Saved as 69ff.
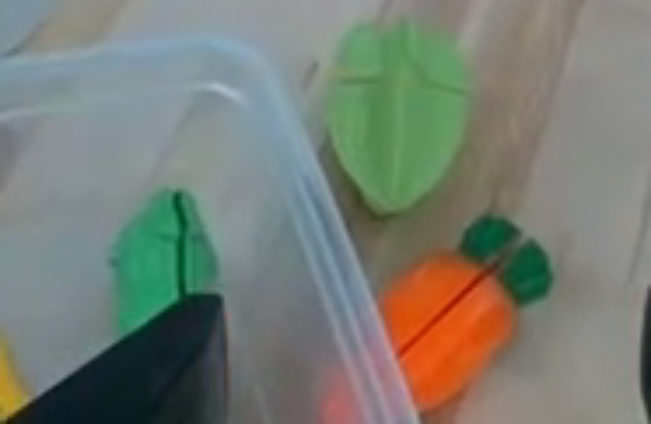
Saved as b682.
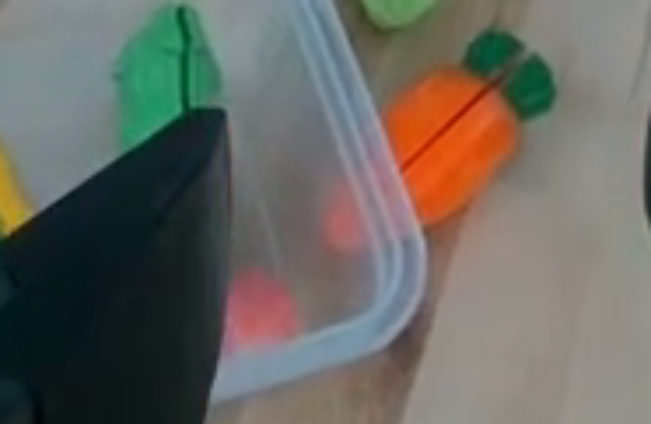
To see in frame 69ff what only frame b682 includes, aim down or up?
down

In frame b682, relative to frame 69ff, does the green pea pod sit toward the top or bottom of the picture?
top

